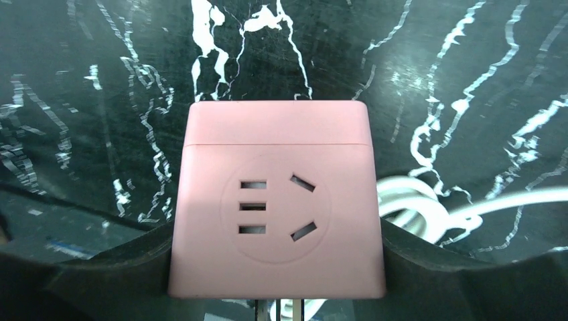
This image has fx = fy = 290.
Input: will need to grip the socket at pixel (276, 229), how wide is it
(Unit: centimetres) Roughly is fine.
Output: 6
Input: Estimate the distance between the camera and the socket at pixel (276, 229). (Unit: centimetres) Roughly is fine.
Output: 8
